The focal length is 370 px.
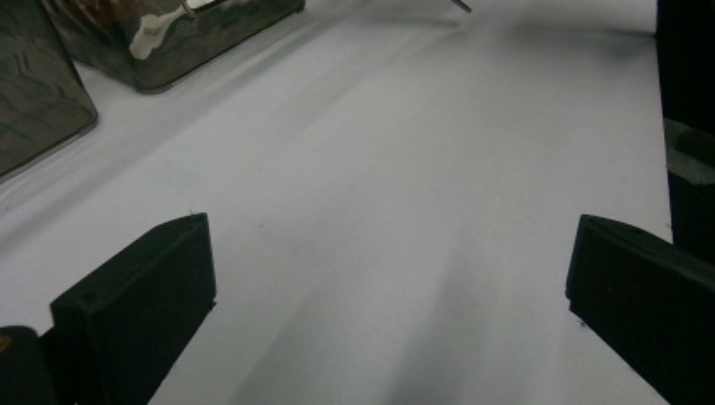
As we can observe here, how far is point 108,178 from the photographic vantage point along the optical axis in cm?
16.0

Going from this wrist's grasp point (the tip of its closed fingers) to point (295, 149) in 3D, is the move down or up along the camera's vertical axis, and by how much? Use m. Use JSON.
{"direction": "up", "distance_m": 0.034}

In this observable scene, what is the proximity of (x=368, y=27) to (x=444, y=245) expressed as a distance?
19.5 centimetres

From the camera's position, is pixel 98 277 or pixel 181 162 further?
pixel 181 162

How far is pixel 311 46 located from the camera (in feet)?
0.82

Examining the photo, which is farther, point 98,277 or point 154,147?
point 154,147

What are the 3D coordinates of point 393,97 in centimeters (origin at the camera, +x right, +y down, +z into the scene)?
(2.2, -6.5, 22.6)

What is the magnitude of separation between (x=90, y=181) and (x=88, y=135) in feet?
0.10

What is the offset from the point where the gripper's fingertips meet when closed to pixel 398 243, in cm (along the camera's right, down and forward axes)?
(0.8, 1.1, 4.5)

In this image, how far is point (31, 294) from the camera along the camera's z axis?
0.13 m

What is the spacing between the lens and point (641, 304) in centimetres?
6.8

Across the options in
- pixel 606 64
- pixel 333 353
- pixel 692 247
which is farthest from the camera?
pixel 606 64

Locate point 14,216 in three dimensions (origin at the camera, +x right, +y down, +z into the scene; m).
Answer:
(-0.135, 0.006, 0.143)

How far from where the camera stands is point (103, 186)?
0.16 metres

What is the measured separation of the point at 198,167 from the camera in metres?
0.17

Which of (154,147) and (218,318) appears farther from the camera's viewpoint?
(154,147)

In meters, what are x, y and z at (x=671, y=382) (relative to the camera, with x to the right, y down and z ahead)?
(0.056, 0.032, 0.064)

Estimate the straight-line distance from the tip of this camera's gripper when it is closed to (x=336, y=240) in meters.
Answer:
0.05

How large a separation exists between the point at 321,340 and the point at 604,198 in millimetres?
166

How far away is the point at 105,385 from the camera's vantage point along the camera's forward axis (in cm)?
5.8

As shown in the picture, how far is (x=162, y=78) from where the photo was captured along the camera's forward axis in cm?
19.5

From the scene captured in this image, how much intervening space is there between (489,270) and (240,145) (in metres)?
0.13

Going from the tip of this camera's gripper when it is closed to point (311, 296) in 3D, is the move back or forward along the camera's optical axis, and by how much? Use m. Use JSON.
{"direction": "forward", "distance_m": 0.025}

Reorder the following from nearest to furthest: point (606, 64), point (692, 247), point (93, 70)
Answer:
point (93, 70) → point (692, 247) → point (606, 64)

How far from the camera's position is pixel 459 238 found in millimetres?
165

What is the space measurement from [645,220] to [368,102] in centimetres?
16.0

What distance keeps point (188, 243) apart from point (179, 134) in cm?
12.6
